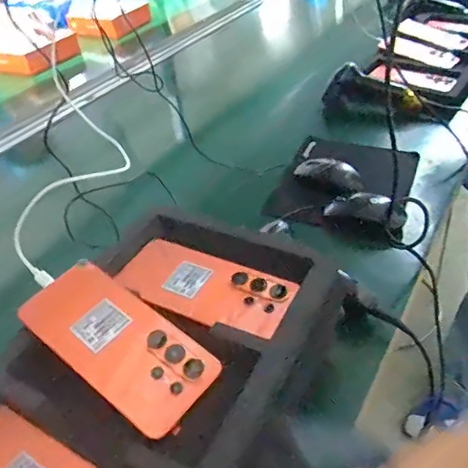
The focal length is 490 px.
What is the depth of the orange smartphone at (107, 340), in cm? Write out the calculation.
Opposite edges: (52, 282), (190, 408)
True span parallel to the image plane ~ 15.4 cm
Apparent span = sqrt((190 - 52)**2 + (408 - 282)**2) = 187 px
Depth = focal length * true span / apparent span = 490 * 15.4 / 187 = 40.4 cm
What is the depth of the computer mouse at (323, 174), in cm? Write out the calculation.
Opposite edges: (295, 167), (362, 189)
True span parallel to the image plane ~ 11.1 cm
Apparent span = sqrt((362 - 295)**2 + (189 - 167)**2) = 71 px
Depth = focal length * true span / apparent span = 490 * 11.1 / 71 = 76.6 cm
